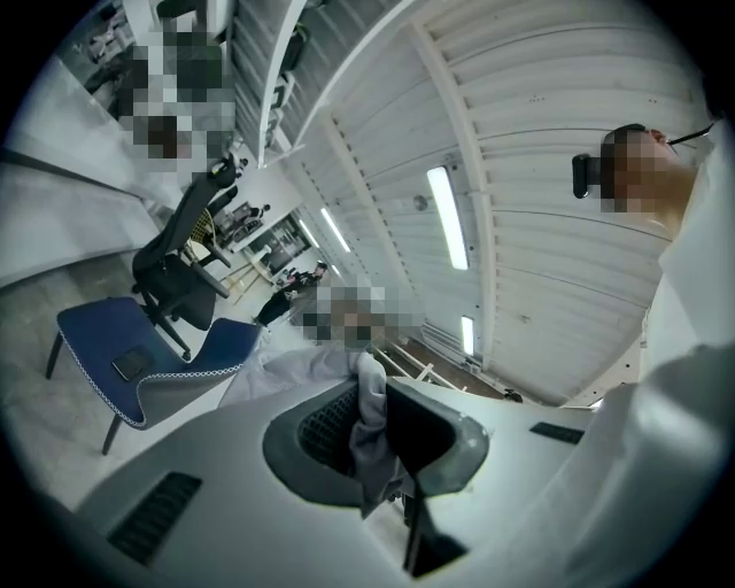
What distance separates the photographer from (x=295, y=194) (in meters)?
4.659

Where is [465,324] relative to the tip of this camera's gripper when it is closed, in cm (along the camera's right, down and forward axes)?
(162.9, 50.2, 257.7)

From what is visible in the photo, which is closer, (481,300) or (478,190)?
(478,190)

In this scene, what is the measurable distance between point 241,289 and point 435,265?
3.202m

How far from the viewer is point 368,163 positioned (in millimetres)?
2370

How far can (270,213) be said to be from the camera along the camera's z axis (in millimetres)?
4461

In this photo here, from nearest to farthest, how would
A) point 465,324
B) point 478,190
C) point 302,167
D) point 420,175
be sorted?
point 478,190
point 420,175
point 465,324
point 302,167

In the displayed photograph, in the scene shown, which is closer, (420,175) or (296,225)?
(420,175)

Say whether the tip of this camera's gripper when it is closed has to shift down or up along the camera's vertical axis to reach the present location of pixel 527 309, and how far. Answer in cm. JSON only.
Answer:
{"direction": "down", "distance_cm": 19.4}

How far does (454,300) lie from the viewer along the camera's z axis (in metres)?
3.178

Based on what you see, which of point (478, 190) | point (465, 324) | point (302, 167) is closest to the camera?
point (478, 190)

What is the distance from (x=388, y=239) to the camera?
3.347 metres

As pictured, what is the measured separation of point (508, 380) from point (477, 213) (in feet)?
12.879

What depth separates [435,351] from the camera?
460.9 cm

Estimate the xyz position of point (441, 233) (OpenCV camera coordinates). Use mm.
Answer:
(1059, -847, 2350)

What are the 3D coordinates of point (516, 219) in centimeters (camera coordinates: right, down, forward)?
(150.3, -73.4, 138.1)

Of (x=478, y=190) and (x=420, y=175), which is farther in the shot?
(x=420, y=175)

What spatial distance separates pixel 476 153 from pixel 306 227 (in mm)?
4799

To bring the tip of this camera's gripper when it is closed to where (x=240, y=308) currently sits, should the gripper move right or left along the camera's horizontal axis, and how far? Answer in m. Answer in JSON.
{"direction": "left", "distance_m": 2.088}

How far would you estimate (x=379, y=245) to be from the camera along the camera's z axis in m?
3.812

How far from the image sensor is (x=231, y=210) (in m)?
3.827

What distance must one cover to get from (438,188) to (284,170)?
16.029ft

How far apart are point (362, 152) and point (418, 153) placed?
1.032 meters

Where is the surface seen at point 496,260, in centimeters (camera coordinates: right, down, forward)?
(161.5, -40.0, 188.8)

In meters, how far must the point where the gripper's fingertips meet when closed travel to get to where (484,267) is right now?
2.309

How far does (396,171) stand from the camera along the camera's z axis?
212.1cm

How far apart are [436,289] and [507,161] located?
259.0cm
